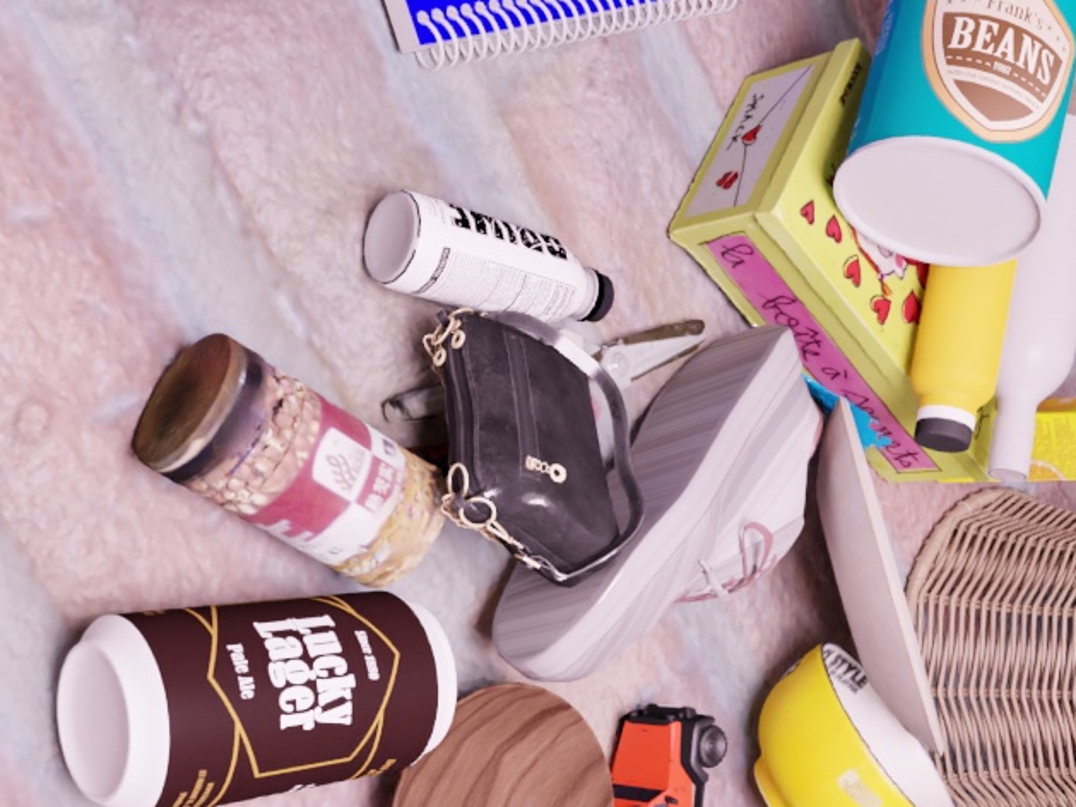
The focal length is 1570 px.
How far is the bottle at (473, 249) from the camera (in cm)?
67.5
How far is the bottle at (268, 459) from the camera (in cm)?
59.3
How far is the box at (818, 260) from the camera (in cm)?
83.4
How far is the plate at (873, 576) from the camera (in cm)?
80.3
